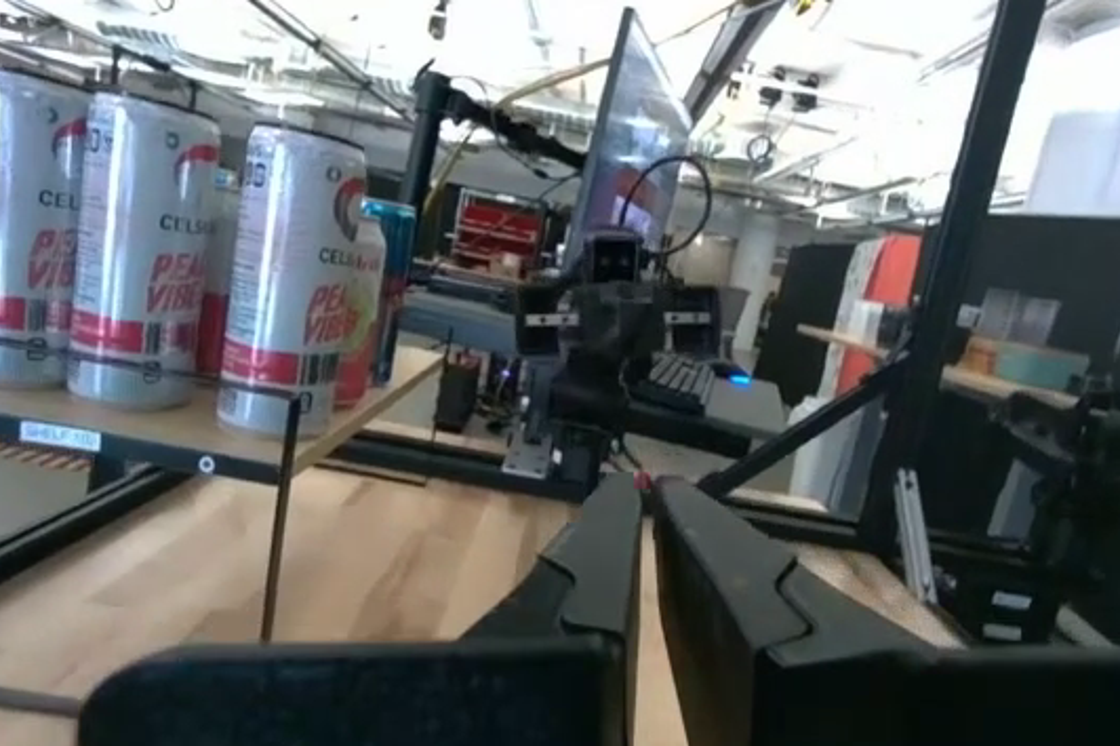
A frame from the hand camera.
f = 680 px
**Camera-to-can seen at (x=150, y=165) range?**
About 0.324 m.

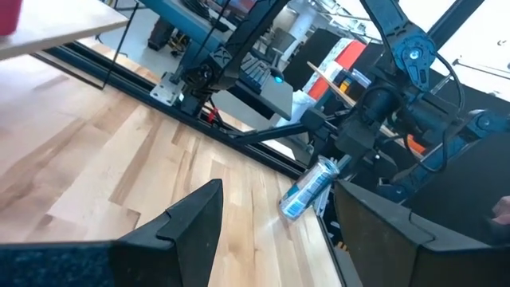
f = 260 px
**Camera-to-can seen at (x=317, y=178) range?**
About 0.486 m.

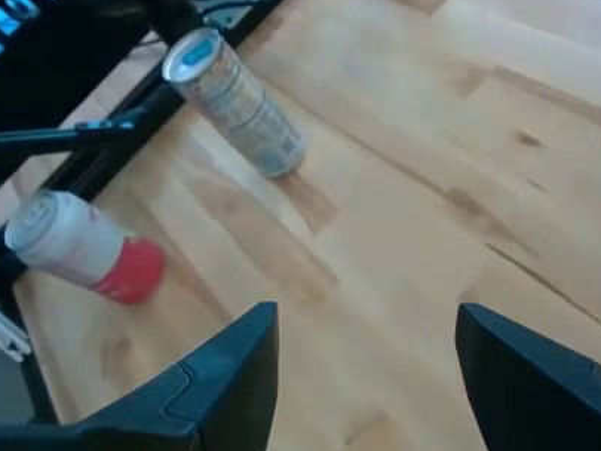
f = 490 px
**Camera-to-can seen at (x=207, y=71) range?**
About 0.347 m.

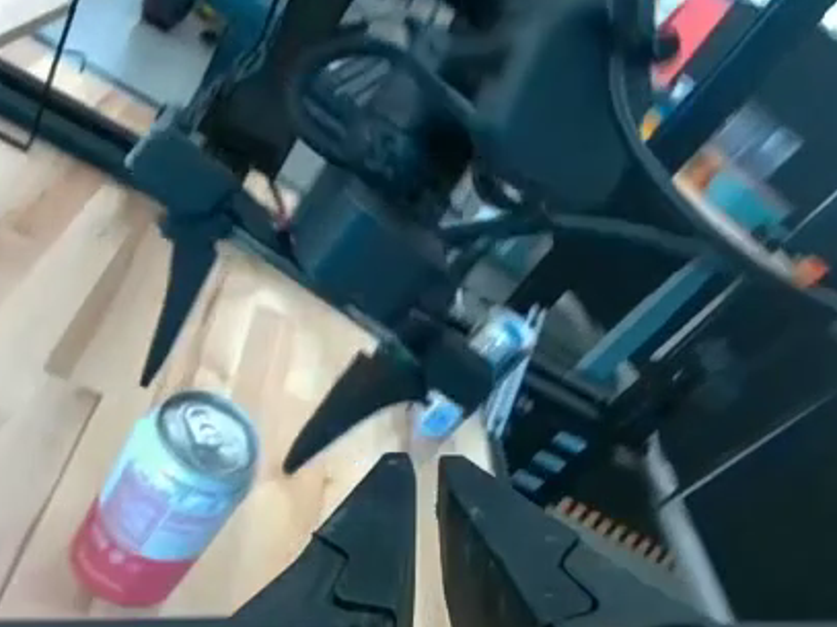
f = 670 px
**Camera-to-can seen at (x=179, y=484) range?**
About 0.306 m.

